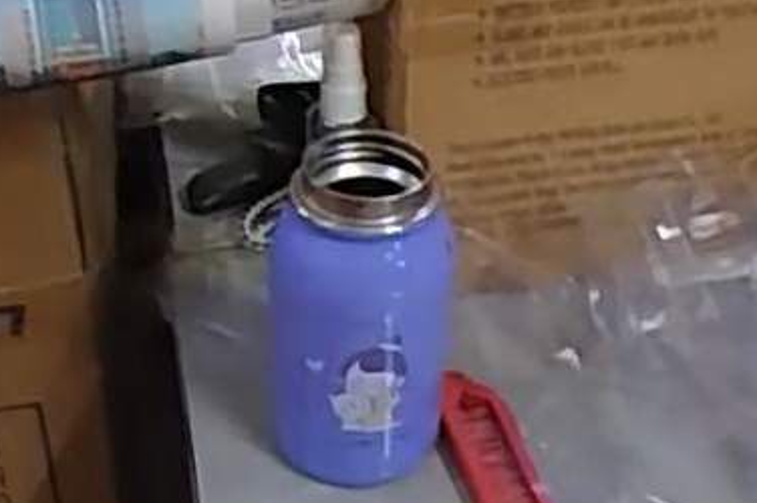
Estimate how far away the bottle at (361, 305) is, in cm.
52.8
